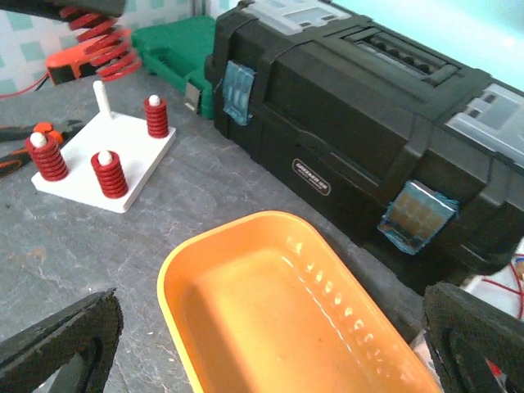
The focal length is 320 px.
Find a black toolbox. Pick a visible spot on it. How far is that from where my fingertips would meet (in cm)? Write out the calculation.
Where the fingertips would meet: at (262, 304), depth ≈ 9.6 cm
Black toolbox: at (394, 137), depth ≈ 28.2 cm
Ahead = object depth - fingertip depth = 28.2 - 9.6 = 18.6 cm
Right of the fingertips ≈ 11.9 cm
Down from the fingertips ≈ -8.5 cm
Straight-line distance = √(ahead² + right² + down²) = √(18.6² + 11.9² + (-8.5)²) = 23.7 cm
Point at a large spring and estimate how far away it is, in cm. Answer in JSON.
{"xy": [113, 52], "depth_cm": 19.9}
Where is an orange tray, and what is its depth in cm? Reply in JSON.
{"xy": [266, 313], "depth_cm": 32.4}
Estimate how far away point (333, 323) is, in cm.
32.5
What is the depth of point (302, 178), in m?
0.403
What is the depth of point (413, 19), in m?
0.409
